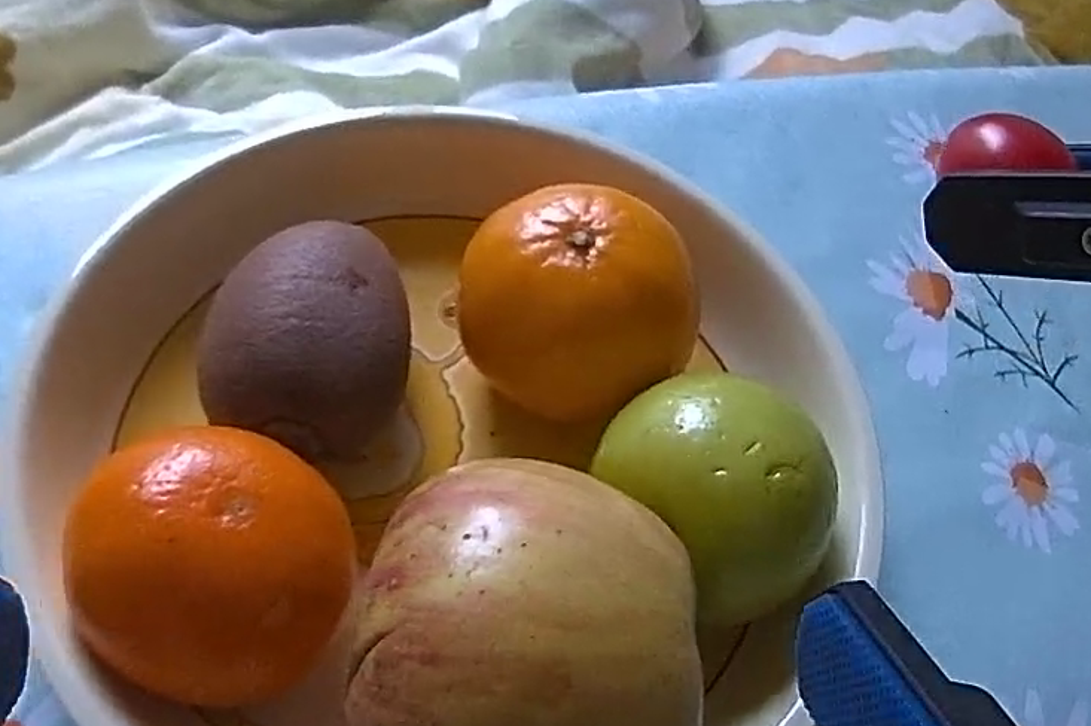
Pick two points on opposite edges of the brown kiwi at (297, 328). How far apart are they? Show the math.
Real size ≈ 4.8 cm
Edges: (215, 294), (407, 375)
Apparent size = √((407 - 215)² + (375 - 294)²) = 208 px
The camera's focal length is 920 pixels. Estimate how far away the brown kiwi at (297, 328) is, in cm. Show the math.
Depth = focal length · real size / apparent size = 920 · 4.8 / 208 = 21.2 cm
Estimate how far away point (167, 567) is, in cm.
15.5
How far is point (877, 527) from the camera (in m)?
0.181
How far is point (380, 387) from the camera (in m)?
0.204
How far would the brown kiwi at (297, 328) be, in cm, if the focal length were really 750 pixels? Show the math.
Depth = focal length · real size / apparent size = 750 · 4.8 / 208 = 17.3 cm
